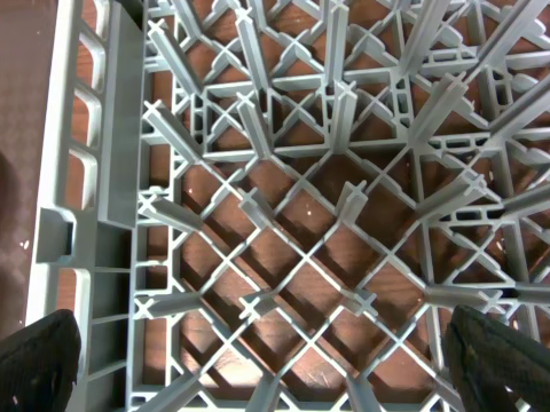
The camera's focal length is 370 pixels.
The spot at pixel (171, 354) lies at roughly 25.4 centimeters from the camera.
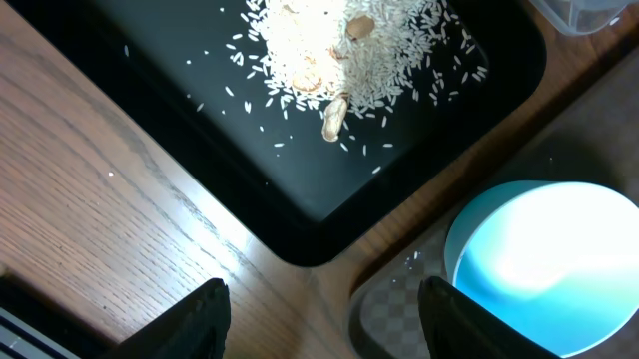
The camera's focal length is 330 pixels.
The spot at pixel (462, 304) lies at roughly 7.3 centimeters from the camera.
